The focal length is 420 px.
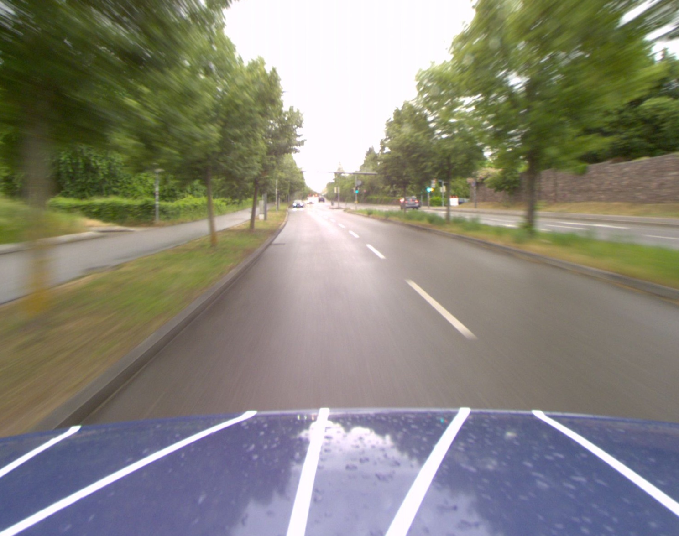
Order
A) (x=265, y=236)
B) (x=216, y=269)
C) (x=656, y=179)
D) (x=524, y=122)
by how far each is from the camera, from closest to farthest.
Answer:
(x=216, y=269), (x=524, y=122), (x=265, y=236), (x=656, y=179)

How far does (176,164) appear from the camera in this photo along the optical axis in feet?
31.5

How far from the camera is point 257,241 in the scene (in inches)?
627

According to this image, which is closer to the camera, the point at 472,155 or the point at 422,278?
the point at 422,278

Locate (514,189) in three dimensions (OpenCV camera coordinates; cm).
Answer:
(1673, -763, 3985)

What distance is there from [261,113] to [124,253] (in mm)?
5717

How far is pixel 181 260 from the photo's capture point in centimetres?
1065

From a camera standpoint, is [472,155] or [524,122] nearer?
[524,122]

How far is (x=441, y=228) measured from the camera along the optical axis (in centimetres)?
1827

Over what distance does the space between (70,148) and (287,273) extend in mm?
5314

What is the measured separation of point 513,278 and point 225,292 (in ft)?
27.3

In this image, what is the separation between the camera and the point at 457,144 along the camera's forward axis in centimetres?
1708

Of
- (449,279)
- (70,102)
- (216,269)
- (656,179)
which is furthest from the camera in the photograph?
(656,179)

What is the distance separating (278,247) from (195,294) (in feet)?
24.3

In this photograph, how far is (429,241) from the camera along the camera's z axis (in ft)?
49.3

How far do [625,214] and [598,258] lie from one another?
21182 millimetres

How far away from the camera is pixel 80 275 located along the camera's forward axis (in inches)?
334

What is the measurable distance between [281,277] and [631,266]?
686 centimetres

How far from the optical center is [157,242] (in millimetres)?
14696

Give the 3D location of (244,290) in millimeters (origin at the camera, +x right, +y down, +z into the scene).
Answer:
(-1821, 398, 7942)

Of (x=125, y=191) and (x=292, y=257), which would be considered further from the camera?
(x=125, y=191)

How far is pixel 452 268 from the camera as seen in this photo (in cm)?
977

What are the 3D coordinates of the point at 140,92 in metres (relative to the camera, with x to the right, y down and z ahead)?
(-2.70, -2.35, 5.21)
